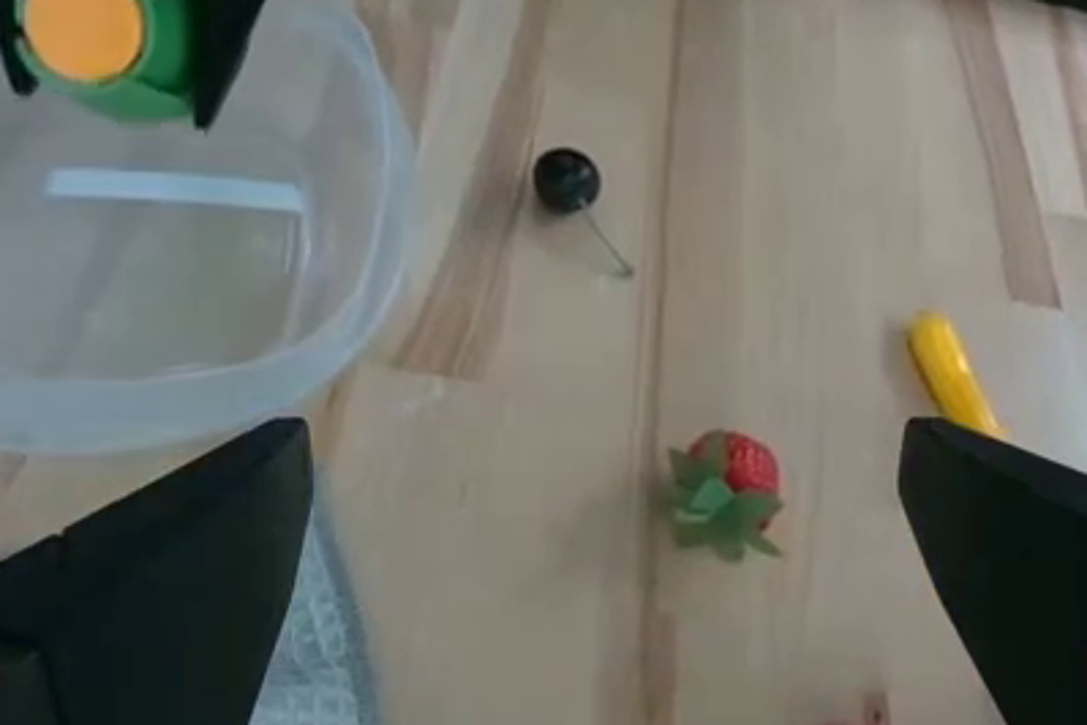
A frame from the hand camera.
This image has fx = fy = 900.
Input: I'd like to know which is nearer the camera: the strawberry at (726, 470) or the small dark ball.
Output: It's the strawberry.
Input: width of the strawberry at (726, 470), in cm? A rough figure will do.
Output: I'd put it at 3 cm.
